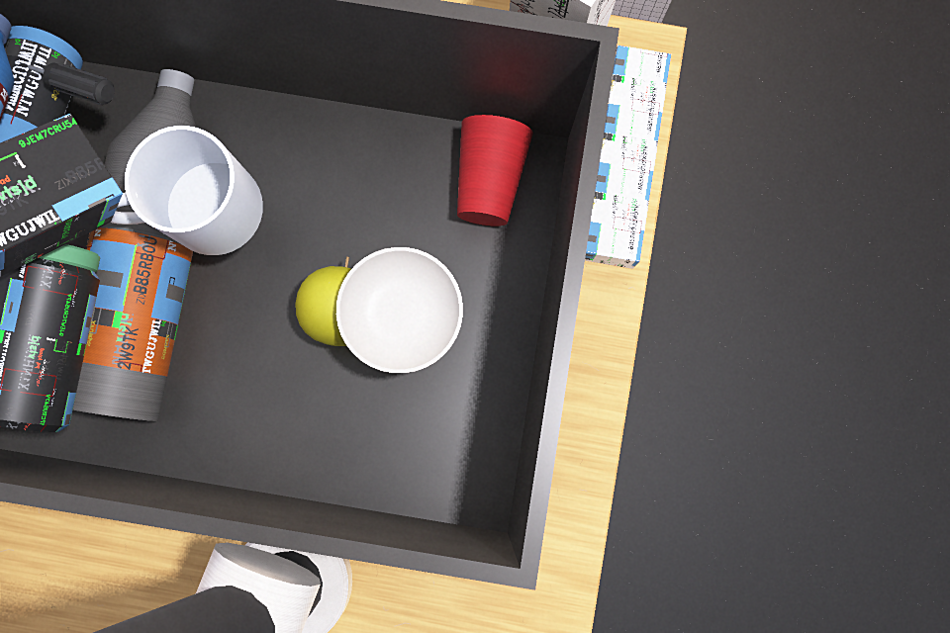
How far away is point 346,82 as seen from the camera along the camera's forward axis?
818 mm

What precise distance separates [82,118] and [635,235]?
0.538 meters

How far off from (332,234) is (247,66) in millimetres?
169

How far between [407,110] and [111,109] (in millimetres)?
285

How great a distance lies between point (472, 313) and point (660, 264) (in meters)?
1.018

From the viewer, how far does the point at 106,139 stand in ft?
2.843

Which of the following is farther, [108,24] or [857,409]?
[857,409]

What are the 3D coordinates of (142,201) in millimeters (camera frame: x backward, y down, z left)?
(-712, -91, 261)

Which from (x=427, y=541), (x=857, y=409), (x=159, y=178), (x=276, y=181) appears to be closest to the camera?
(x=427, y=541)

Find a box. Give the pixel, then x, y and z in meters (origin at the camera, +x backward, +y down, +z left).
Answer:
(627, 156), at (-0.832, -0.147, -0.140)

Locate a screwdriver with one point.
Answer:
(77, 83)

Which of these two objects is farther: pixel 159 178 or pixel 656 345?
pixel 656 345

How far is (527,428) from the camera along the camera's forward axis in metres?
0.769

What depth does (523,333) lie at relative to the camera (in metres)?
0.844

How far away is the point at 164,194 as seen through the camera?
763 mm

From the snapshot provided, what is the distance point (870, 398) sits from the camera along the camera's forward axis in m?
1.758

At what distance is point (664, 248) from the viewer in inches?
70.64

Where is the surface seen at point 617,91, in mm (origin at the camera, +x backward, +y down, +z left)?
(-840, -209, -133)

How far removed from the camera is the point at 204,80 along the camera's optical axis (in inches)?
34.42
